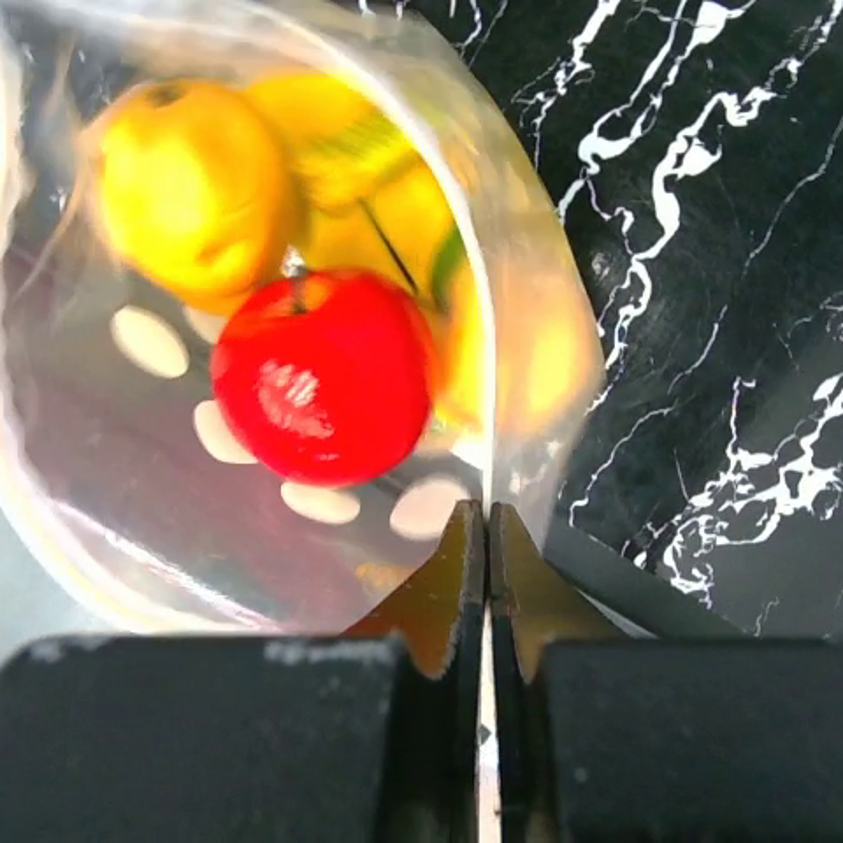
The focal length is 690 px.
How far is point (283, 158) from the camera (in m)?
0.23
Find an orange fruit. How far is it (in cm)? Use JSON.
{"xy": [194, 185], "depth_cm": 21.0}
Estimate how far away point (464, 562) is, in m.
0.11
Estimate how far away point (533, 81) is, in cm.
33.9
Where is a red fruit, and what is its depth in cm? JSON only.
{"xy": [322, 385], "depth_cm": 23.0}
